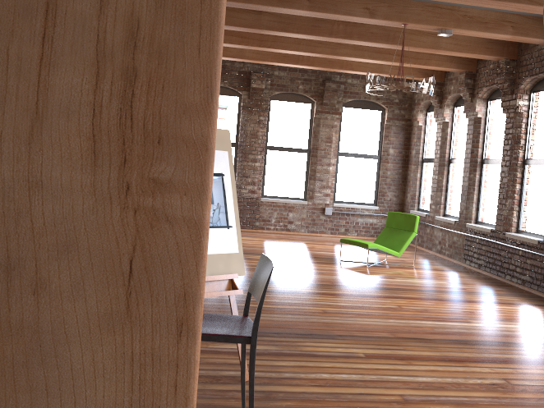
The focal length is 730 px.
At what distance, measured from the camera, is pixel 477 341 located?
6.11 meters

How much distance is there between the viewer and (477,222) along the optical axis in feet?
37.8

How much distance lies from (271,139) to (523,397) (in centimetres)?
1062

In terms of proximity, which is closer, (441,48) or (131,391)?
(131,391)

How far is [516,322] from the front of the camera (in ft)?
23.3

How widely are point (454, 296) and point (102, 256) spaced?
795 cm

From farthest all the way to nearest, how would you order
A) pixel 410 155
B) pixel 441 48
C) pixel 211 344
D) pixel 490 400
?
pixel 410 155, pixel 441 48, pixel 211 344, pixel 490 400

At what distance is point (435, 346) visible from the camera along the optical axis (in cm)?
585

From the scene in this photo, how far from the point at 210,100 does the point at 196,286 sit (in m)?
0.23

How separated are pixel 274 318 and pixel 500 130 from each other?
6.11 metres

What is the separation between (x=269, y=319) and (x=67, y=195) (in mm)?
5645

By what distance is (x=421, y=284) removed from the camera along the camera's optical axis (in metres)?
9.18

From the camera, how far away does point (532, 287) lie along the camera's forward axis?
9197mm

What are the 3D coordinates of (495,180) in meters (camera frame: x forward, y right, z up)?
(10.96, 3.42, 0.36)

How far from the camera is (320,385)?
4572 mm

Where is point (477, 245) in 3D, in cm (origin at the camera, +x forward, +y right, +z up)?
(1106, 316, -65)

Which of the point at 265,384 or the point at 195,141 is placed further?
the point at 265,384

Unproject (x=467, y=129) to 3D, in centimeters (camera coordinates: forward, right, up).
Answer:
(1184, 322, 123)

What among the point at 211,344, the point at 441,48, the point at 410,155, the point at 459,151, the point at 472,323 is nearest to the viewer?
the point at 211,344

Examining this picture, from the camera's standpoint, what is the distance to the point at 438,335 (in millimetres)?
6264

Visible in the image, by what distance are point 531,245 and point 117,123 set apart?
9204 millimetres

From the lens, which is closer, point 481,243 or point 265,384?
point 265,384

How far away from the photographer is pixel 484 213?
11.3 m
